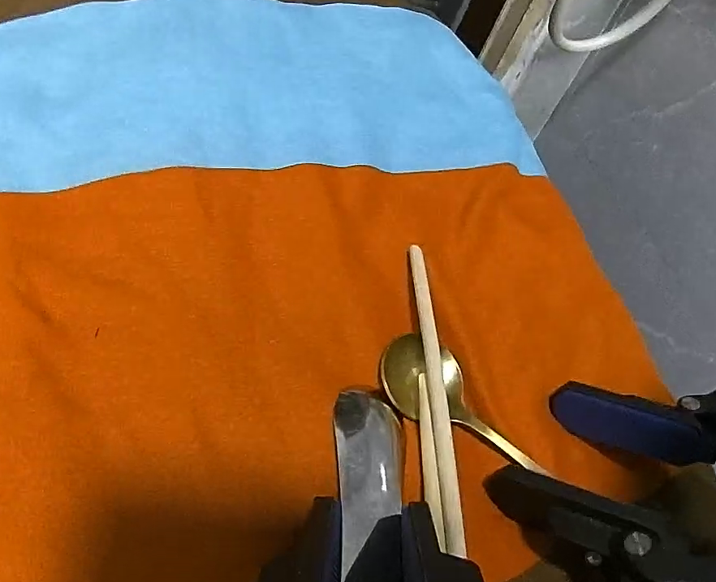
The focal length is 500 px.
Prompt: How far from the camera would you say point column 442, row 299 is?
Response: 6.7 in

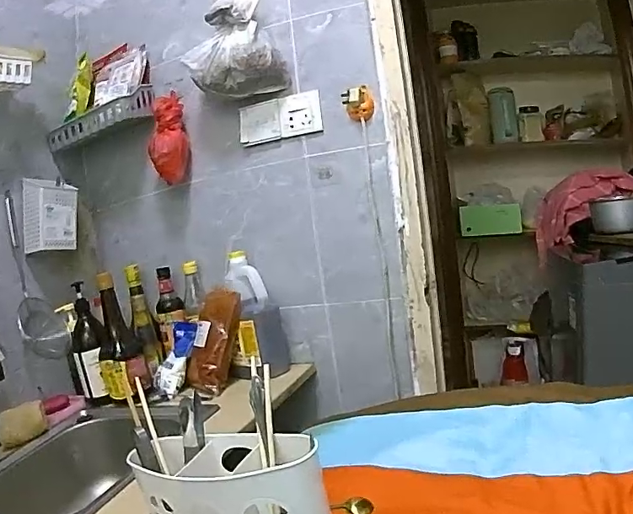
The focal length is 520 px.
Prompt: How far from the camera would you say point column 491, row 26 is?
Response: 83.3 in

